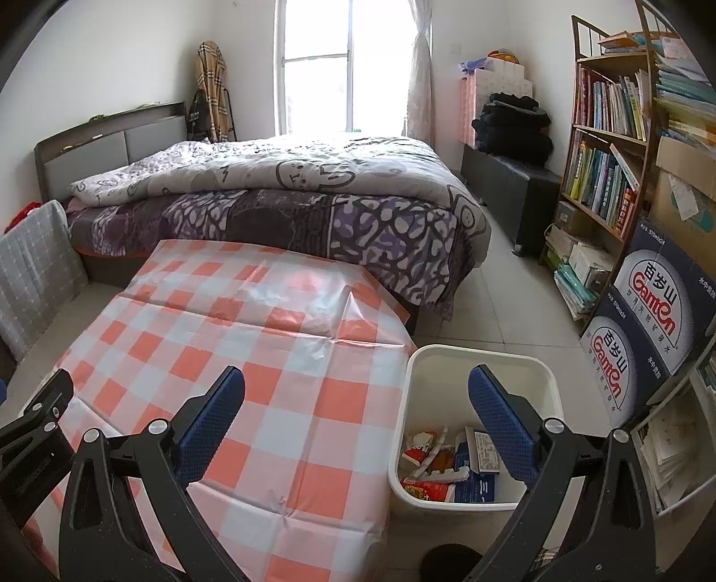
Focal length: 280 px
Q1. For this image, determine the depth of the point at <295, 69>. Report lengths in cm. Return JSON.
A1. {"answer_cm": 197.2}

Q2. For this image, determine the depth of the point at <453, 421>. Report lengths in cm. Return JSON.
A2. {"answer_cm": 45.1}

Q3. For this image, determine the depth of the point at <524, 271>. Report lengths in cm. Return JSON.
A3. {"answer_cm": 104.5}

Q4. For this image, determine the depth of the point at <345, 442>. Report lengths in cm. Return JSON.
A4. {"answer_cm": 26.5}

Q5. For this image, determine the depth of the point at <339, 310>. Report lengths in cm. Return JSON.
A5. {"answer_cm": 43.9}

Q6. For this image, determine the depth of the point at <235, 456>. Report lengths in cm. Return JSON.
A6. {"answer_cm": 24.0}

